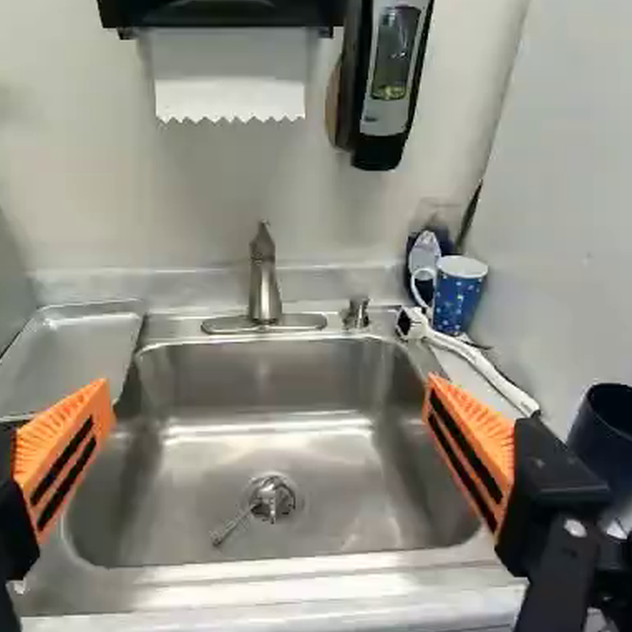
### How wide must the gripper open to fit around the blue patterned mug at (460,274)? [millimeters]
I'd put it at 79 millimeters.

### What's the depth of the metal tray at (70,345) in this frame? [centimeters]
Looks like 79.1 centimeters.

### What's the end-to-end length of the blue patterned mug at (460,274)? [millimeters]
I'd guess 150 millimeters.

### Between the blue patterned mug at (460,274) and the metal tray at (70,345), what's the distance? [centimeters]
Looks like 75.9 centimeters.

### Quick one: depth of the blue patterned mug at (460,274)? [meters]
I'd say 0.713 meters.

